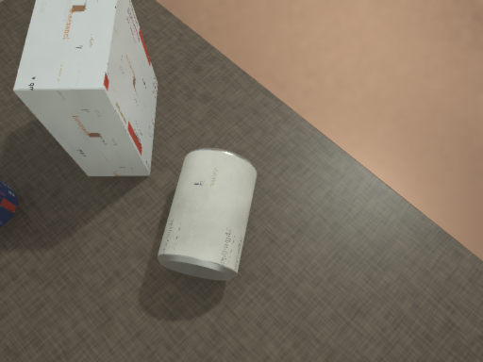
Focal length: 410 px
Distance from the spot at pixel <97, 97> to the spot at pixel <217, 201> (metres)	0.13 metres
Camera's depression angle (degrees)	67 deg
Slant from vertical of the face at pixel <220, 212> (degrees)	68 deg
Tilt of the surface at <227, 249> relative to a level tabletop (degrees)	47 deg
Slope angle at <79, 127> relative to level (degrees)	90 deg
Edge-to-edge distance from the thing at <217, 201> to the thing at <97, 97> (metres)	0.04 metres
